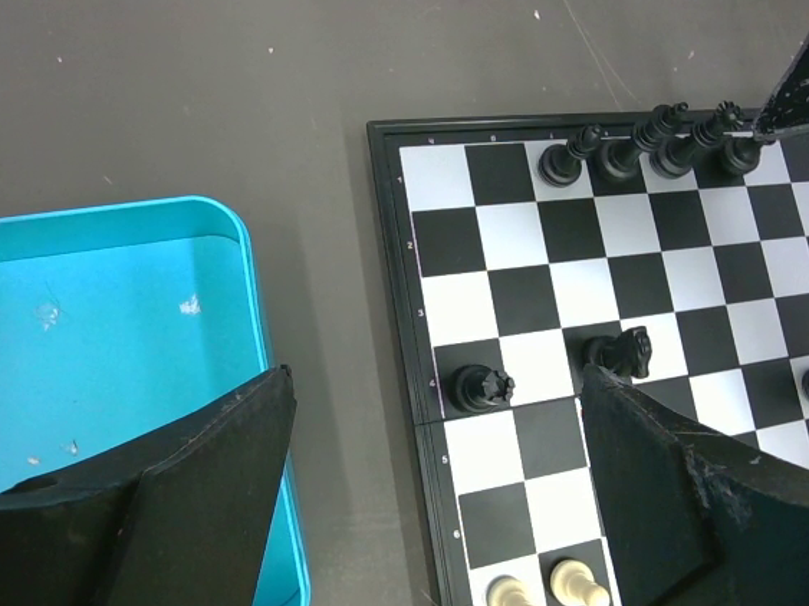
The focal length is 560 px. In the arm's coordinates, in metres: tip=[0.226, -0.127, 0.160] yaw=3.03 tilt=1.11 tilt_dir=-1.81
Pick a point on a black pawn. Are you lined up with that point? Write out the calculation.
Black pawn: at (562, 158)
Where the gripper would land if lowered straight down: (366, 409)
Error right in the image ≈ 0.096 m
Error up in the image ≈ 0.132 m
Image right, in the arm's axes = (cos(yaw), sin(yaw)) = (cos(3.03), sin(3.03)) = (-0.994, 0.111)
Image up, in the arm's axes = (-sin(yaw), cos(yaw)) = (-0.111, -0.994)
Move = error right × image right + error up × image up = 0.096 × (-0.994, 0.111) + 0.132 × (-0.111, -0.994) = (-0.110, -0.121) m
Goal = tip + move = (0.226, -0.127) + (-0.110, -0.121) = (0.116, -0.248) m
Distance to move = √((-0.110)² + (-0.121)²) = 0.164 m
Lined up (within 0.02 m)? 0.164 ≥ 0.02, so no
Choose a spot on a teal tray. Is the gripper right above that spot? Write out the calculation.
Teal tray: at (112, 315)
Where the gripper would land if lowered straight down: (366, 409)
Error right in the image ≈ -0.123 m
Error up in the image ≈ 0.042 m
Image right, in the arm's axes = (cos(yaw), sin(yaw)) = (cos(3.03), sin(3.03)) = (-0.994, 0.111)
Image up, in the arm's axes = (-sin(yaw), cos(yaw)) = (-0.111, -0.994)
Move = error right × image right + error up × image up = -0.123 × (-0.994, 0.111) + 0.042 × (-0.111, -0.994) = (0.118, -0.055) m
Goal = tip + move = (0.226, -0.127) + (0.118, -0.055) = (0.344, -0.182) m
Distance to move = √(0.118² + (-0.055)²) = 0.130 m
Lined up (within 0.02 m)? 0.130 ≥ 0.02, so no
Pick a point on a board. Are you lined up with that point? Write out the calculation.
Board: at (747, 273)
Where the gripper would land if lowered straight down: (366, 409)
Error right in the image ≈ 0.220 m
Error up in the image ≈ 0.081 m
Image right, in the arm's axes = (cos(yaw), sin(yaw)) = (cos(3.03), sin(3.03)) = (-0.994, 0.111)
Image up, in the arm's axes = (-sin(yaw), cos(yaw)) = (-0.111, -0.994)
Move = error right × image right + error up × image up = 0.220 × (-0.994, 0.111) + 0.081 × (-0.111, -0.994) = (-0.228, -0.056) m
Goal = tip + move = (0.226, -0.127) + (-0.228, -0.056) = (-0.002, -0.183) m
Distance to move = √((-0.228)² + (-0.056)²) = 0.235 m
Lined up (within 0.02 m)? 0.235 ≥ 0.02, so no
